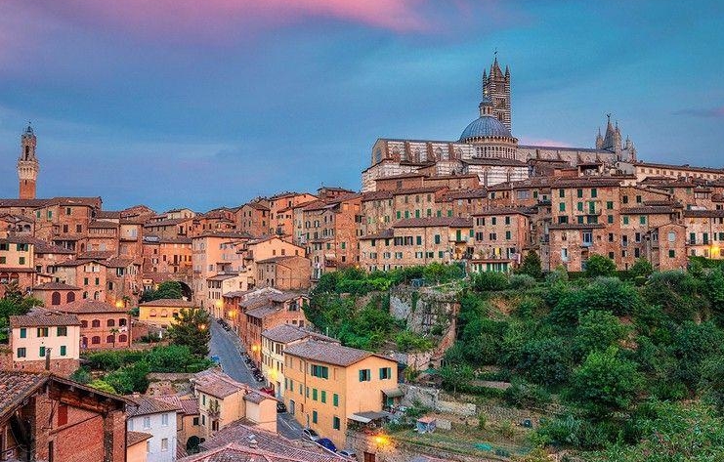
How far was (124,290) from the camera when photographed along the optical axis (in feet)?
224

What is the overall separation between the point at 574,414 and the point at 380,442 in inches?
545

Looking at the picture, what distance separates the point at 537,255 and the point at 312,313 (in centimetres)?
2534

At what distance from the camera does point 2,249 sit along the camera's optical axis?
61.9 metres

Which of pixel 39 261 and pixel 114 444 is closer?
pixel 114 444

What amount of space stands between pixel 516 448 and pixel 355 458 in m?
10.8

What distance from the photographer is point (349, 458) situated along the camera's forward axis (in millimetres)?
36386

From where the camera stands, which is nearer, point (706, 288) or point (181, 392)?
point (181, 392)

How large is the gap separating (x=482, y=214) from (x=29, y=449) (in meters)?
60.4

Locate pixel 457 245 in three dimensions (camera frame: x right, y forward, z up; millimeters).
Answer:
(10637, 69085, -1768)

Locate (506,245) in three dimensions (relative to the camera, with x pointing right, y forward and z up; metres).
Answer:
(15.77, 67.82, -1.73)

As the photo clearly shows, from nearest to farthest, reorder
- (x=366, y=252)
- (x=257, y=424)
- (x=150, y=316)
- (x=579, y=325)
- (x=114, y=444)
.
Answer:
(x=114, y=444), (x=257, y=424), (x=579, y=325), (x=150, y=316), (x=366, y=252)

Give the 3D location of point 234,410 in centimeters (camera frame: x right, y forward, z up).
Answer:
(-925, 4239, -1292)

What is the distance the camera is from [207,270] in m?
77.2

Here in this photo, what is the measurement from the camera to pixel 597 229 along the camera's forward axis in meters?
65.7

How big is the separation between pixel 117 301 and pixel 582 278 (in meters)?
50.2

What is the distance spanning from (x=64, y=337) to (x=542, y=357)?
38679mm

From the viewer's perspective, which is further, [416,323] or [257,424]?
[416,323]

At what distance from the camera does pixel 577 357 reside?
1934 inches

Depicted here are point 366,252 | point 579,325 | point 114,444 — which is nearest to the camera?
point 114,444

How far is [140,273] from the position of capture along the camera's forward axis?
7642 cm

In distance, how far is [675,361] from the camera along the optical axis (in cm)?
4985

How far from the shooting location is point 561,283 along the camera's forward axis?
194ft
